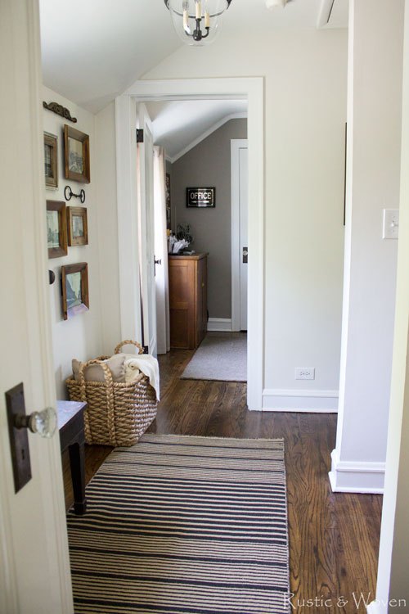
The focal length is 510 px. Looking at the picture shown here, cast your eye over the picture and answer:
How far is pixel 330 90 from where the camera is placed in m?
3.19

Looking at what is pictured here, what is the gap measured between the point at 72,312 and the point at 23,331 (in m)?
2.05

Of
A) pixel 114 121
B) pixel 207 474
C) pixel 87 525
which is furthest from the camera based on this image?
pixel 114 121

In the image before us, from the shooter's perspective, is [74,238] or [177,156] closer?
[74,238]

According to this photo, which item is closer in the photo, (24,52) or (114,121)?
(24,52)

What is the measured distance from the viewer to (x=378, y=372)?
230 centimetres

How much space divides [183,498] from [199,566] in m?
0.48

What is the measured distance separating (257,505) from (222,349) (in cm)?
284

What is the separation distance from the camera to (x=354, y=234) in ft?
7.30

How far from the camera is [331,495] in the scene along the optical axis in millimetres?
2412

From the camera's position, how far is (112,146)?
3297 mm

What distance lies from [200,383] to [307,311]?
1156 mm

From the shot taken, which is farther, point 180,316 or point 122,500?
point 180,316

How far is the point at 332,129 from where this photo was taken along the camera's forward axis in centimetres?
321

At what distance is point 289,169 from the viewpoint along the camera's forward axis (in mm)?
3260

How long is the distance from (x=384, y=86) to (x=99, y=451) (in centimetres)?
232

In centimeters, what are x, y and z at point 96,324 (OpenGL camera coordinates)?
(-72, -12, -337)

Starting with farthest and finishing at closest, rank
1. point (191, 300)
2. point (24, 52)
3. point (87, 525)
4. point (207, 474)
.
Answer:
point (191, 300)
point (207, 474)
point (87, 525)
point (24, 52)

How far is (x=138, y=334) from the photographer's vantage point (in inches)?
139

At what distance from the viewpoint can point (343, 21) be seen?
3.02 metres

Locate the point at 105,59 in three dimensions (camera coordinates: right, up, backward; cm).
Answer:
(-52, 131, -269)

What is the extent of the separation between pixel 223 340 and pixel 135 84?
9.72ft

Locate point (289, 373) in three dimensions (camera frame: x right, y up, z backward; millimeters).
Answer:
(575, -453, -3463)
